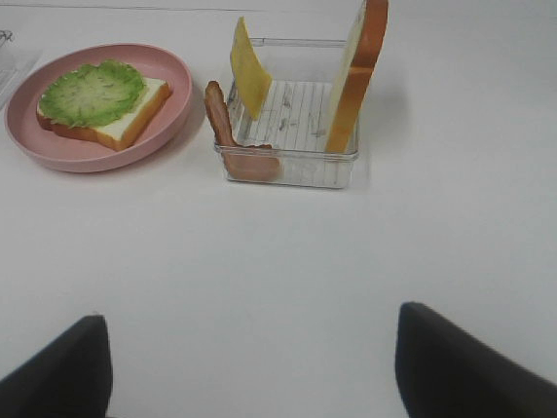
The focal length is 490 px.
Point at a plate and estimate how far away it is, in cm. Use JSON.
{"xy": [60, 153], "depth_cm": 51.6}
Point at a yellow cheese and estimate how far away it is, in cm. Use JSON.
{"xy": [252, 80], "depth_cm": 54.1}
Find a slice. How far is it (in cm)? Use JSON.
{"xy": [116, 135], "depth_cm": 50.2}
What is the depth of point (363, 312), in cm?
38.2
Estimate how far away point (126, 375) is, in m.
0.362
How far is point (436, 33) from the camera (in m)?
0.628
